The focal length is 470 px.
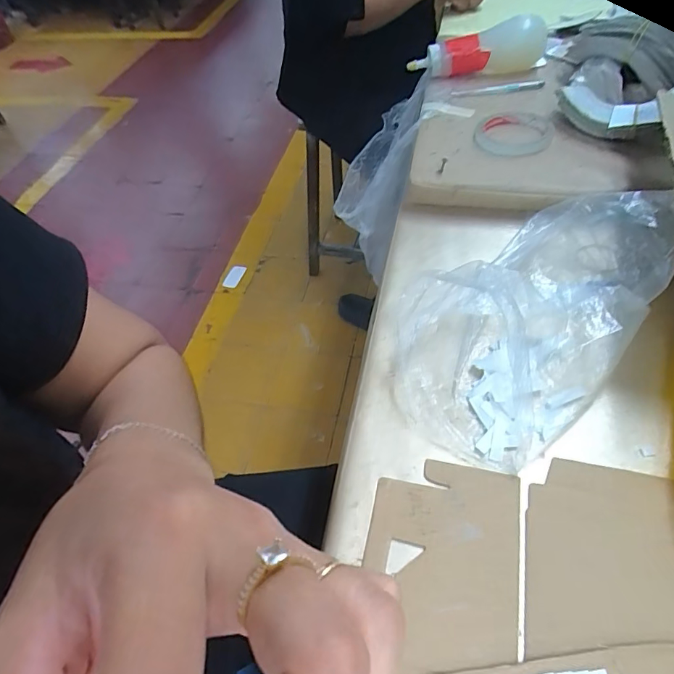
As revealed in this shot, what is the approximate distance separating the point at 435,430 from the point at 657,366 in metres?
0.21

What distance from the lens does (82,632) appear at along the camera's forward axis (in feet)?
0.37

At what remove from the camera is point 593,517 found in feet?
1.12

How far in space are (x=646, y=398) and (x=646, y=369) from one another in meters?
0.03

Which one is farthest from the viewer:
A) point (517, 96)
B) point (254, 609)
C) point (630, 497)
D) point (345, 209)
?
point (345, 209)

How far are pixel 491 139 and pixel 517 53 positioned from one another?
232 millimetres

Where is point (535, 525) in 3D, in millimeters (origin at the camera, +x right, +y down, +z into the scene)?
(147, 140, 342)

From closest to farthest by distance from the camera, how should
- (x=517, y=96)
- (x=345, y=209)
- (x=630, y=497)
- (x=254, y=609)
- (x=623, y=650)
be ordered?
1. (x=254, y=609)
2. (x=623, y=650)
3. (x=630, y=497)
4. (x=517, y=96)
5. (x=345, y=209)

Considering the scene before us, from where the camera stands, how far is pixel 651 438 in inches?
14.72

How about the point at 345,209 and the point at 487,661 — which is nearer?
the point at 487,661

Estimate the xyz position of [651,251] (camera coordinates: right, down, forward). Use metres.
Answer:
(0.291, -0.079, 0.425)

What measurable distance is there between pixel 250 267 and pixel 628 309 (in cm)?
135.2

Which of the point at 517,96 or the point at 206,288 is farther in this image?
the point at 206,288

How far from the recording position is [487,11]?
932 mm

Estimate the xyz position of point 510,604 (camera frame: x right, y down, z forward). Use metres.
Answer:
(0.117, 0.180, 0.311)

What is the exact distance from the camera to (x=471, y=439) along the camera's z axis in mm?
387

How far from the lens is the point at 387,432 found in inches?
15.82

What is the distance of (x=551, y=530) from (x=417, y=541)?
0.10 metres

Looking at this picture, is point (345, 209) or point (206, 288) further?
point (206, 288)

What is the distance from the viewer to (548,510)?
0.35 meters

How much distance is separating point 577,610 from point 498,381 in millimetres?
177

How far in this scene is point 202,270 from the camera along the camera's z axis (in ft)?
5.39

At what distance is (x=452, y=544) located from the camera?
0.34m
